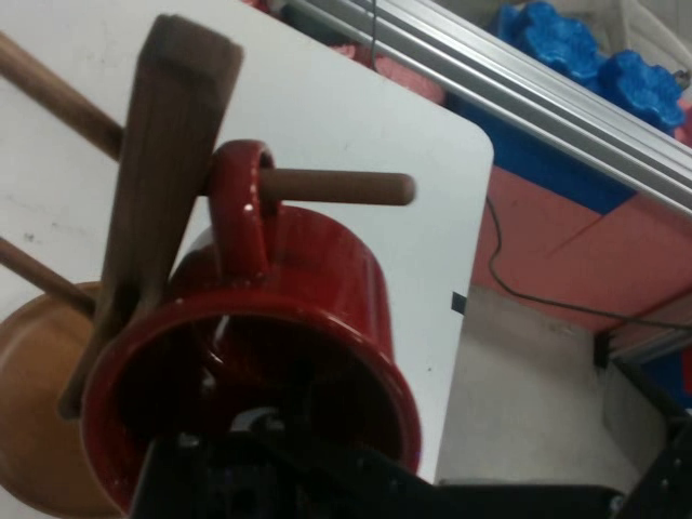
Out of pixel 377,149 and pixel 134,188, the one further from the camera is pixel 377,149.
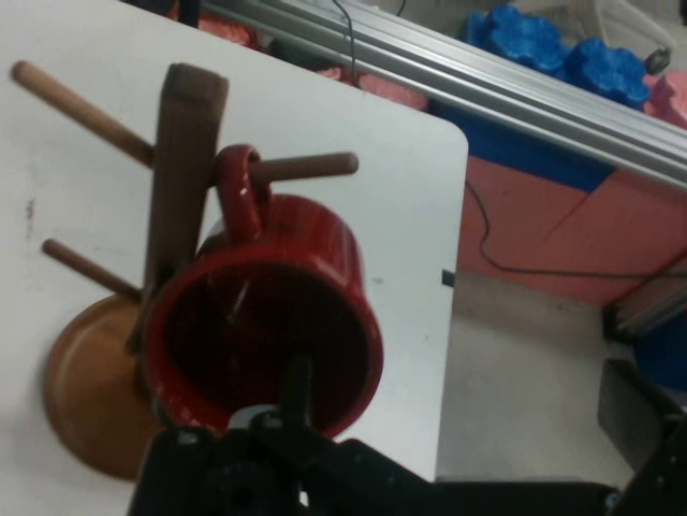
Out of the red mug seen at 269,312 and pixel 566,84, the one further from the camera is pixel 566,84.
